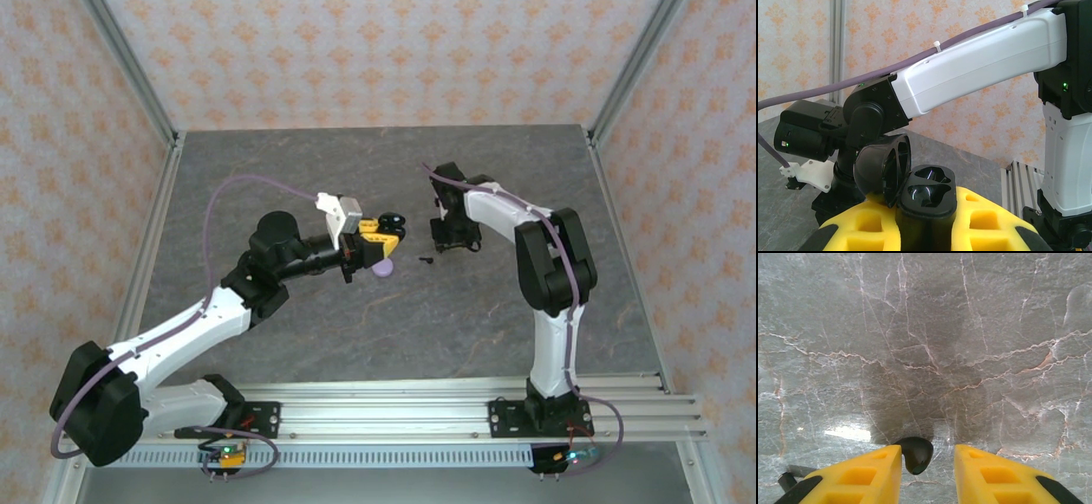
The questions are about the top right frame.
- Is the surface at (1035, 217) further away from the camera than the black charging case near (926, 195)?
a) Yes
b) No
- a
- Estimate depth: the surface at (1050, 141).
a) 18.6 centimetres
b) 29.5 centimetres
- b
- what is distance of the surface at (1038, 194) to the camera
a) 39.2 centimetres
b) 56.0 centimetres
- a
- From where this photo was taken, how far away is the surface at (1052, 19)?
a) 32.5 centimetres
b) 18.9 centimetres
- b
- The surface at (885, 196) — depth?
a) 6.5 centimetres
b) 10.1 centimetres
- a
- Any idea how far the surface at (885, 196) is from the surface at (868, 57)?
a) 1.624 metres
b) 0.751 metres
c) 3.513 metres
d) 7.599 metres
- b
